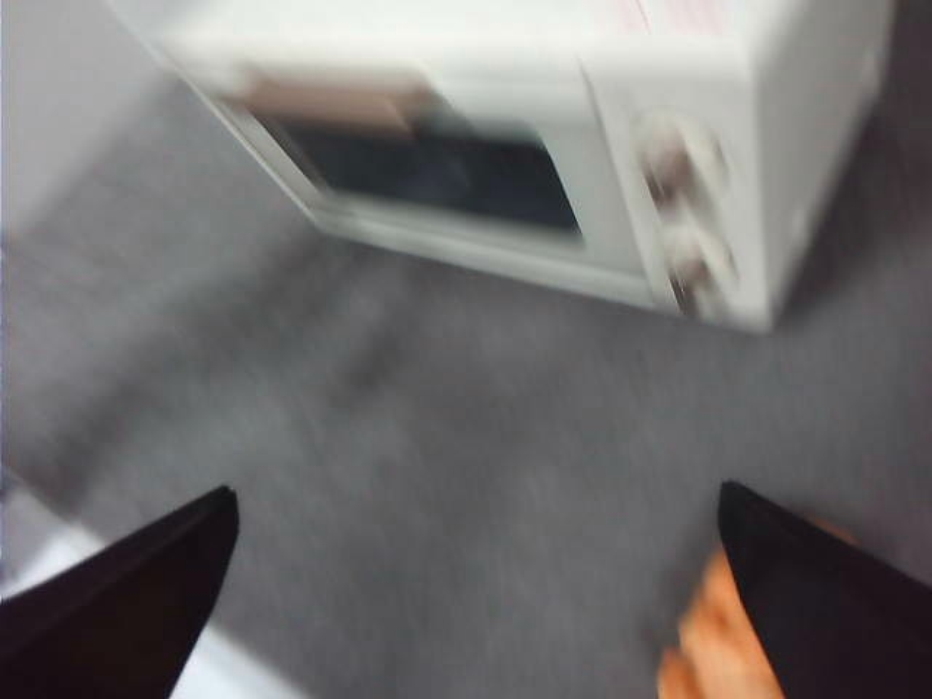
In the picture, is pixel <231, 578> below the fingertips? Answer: Yes.
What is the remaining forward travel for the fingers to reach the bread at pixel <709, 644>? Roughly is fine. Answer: Looks like 11 centimeters.
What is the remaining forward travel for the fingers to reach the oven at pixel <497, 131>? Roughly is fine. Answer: Looks like 23 centimeters.
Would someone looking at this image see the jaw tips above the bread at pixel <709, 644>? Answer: Yes.
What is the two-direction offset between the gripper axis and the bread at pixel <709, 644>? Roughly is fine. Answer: Move 10 centimeters right and 15 centimeters down.
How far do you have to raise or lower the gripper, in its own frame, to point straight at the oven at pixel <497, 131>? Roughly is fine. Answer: Move the gripper 5 centimeters up.
